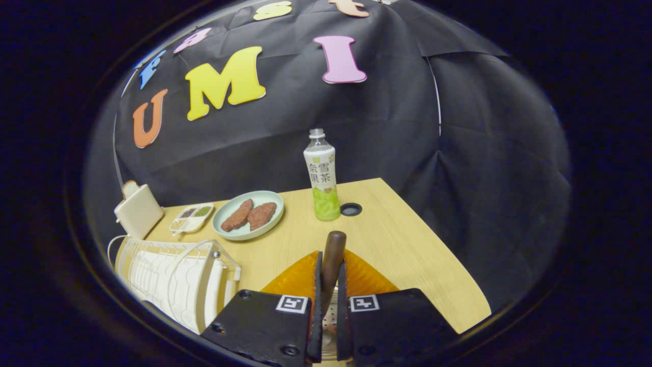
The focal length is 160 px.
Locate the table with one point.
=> (407, 244)
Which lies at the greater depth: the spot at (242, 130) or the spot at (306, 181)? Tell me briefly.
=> The spot at (306, 181), I'd say.
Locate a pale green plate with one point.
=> (224, 224)
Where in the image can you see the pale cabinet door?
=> I don't see any pale cabinet door in this image.
